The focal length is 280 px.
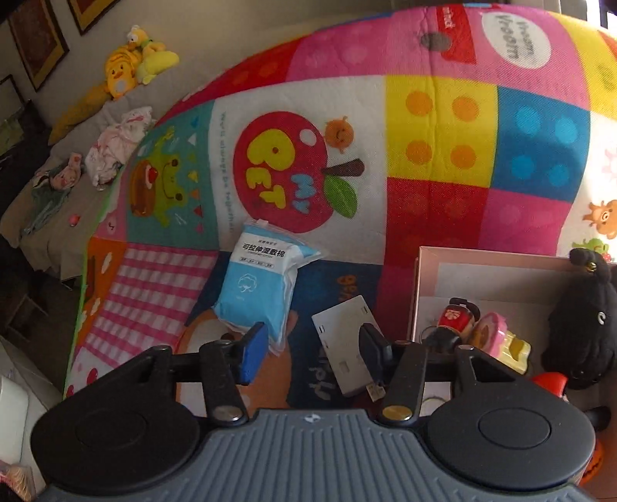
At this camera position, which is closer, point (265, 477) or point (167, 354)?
point (265, 477)

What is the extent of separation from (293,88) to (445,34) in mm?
157

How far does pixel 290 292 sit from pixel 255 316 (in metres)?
0.043

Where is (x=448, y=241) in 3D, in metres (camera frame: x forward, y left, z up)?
(0.260, -0.134, 0.018)

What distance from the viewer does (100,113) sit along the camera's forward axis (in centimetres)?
99.5

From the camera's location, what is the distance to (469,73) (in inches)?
7.00

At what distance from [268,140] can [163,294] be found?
229 millimetres

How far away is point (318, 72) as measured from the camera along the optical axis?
23.2 cm

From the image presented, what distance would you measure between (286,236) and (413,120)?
16.4cm

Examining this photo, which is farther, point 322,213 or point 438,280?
point 322,213

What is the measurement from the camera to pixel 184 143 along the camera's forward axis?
0.314 m

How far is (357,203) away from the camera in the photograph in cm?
27.4

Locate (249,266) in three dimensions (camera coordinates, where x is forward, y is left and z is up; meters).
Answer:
(0.262, 0.058, -0.006)

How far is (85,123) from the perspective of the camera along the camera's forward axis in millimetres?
1048

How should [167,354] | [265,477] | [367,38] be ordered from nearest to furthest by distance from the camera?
1. [265,477]
2. [167,354]
3. [367,38]

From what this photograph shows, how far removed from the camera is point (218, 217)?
0.334 meters

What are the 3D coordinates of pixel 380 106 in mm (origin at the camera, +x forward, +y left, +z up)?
(219, -59, 132)

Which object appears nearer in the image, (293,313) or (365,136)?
(365,136)

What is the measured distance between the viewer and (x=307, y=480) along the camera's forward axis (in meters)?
0.038

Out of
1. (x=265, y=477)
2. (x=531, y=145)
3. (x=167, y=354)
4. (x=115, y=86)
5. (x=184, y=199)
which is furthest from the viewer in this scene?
(x=115, y=86)

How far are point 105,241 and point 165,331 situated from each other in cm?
26.2

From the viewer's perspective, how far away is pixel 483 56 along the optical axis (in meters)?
0.167

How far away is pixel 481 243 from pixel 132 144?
0.999 metres
